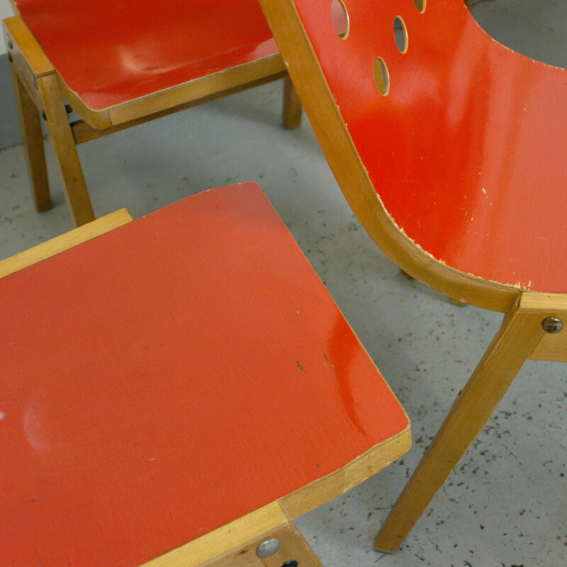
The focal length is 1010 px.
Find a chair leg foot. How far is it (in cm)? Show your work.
Pixel: (463, 422)
Opposite edges: (382, 549), (533, 313)
Apparent size = √((533 − 382)² + (549 − 313)²) = 280 px
Actual size ≈ 36.0 cm
Depth = focal length × actual size ÷ apparent size = 1010 × 36.0 ÷ 280 = 129.9 cm
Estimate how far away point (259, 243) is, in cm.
126.6
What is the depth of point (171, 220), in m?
1.302
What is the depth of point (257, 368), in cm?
116.4
